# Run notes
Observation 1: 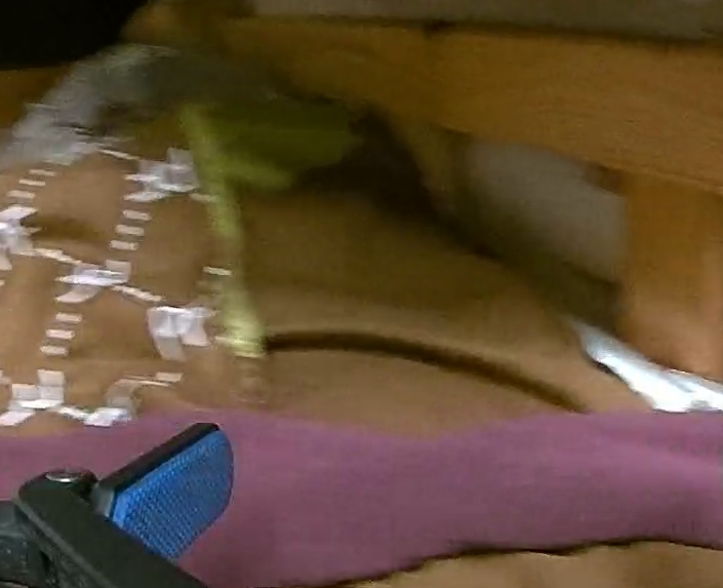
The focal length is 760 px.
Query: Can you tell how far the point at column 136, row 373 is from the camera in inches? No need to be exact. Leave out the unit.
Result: 13
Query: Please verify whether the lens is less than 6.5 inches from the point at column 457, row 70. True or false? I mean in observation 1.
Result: false
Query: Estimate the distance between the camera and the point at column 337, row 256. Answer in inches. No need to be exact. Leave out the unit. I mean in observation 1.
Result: 13
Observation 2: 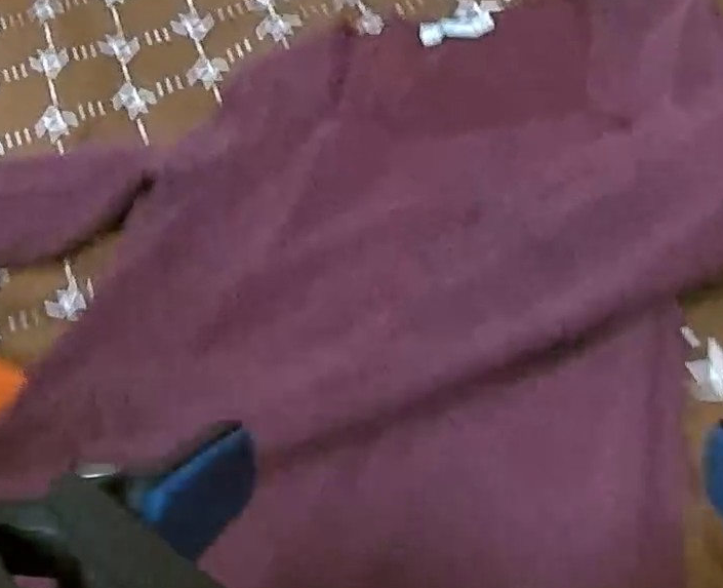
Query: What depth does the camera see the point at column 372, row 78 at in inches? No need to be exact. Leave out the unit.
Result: 21
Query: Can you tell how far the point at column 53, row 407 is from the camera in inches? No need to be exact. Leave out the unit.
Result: 15
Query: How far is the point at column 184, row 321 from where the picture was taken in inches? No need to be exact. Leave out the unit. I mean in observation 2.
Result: 16
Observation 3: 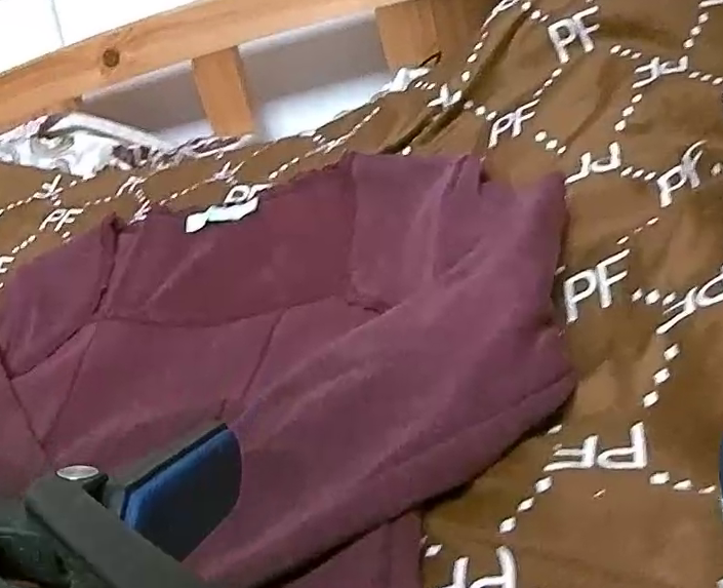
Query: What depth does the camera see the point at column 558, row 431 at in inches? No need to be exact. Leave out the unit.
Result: 11
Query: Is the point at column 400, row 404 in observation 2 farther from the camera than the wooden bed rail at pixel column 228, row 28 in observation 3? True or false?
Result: false
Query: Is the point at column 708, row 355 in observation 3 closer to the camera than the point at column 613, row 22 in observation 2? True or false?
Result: true
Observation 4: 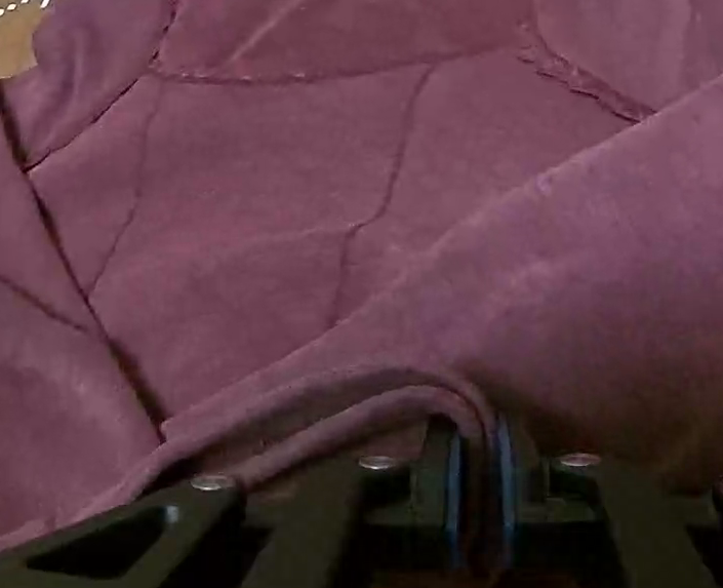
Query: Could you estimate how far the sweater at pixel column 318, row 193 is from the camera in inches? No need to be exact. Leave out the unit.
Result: 11
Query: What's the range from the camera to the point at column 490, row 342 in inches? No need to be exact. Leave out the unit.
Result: 6
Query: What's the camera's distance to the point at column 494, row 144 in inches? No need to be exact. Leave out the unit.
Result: 10
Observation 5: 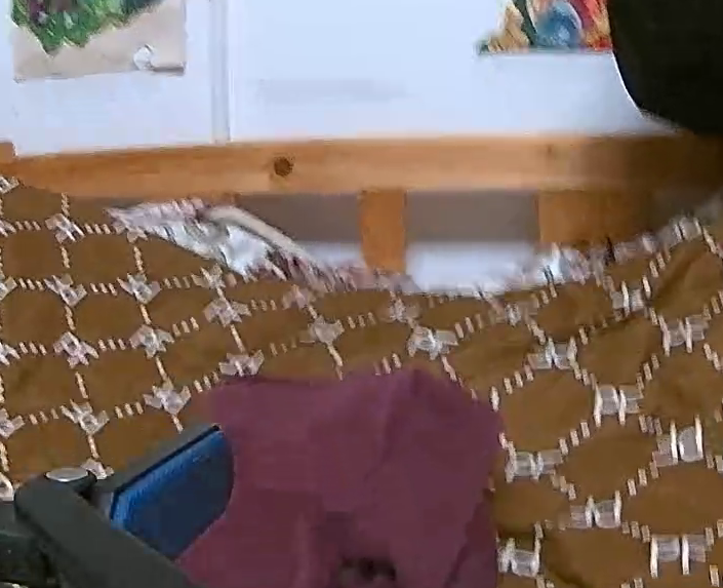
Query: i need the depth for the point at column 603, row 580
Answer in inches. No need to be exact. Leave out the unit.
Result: 15
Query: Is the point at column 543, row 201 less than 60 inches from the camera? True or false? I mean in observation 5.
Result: true
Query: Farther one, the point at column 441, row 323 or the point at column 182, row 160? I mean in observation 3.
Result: point at column 182, row 160
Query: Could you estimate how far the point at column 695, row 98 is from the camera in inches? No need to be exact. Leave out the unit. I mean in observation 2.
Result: 14
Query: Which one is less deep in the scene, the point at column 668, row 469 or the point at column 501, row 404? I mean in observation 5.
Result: point at column 668, row 469
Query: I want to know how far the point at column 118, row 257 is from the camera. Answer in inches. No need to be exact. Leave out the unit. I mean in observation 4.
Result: 12
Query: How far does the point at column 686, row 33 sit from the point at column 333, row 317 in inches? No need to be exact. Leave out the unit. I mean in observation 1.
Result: 7
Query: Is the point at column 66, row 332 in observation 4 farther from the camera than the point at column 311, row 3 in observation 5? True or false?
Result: false
